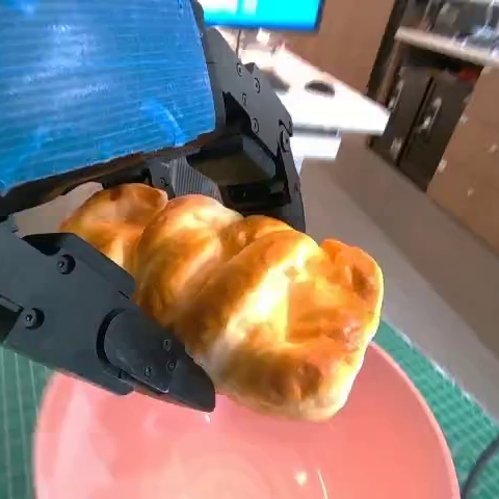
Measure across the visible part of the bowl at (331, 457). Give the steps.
Physical span ~ 19.0 cm
Edge pixels: (37, 421), (436, 421)
Apparent span = 436 - 37 = 399 px
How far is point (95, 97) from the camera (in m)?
0.061
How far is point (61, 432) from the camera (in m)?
0.179
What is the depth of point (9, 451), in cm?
25.0
